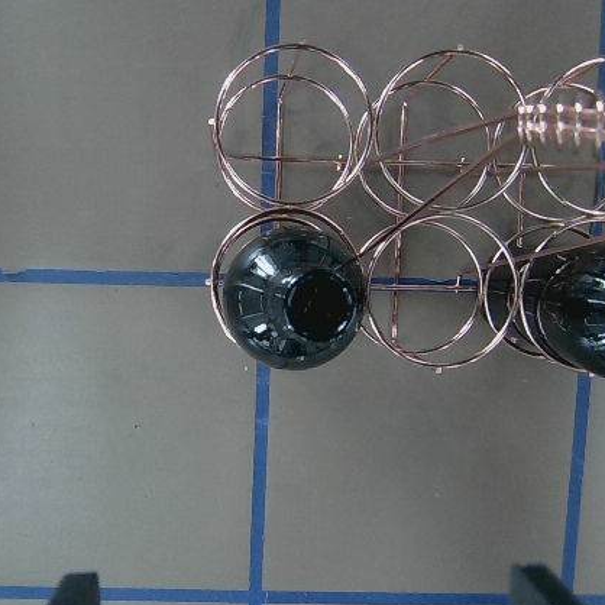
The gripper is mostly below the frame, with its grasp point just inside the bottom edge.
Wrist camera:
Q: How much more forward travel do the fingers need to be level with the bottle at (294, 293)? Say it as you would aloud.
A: Eight centimetres
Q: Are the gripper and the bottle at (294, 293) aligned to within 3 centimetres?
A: No
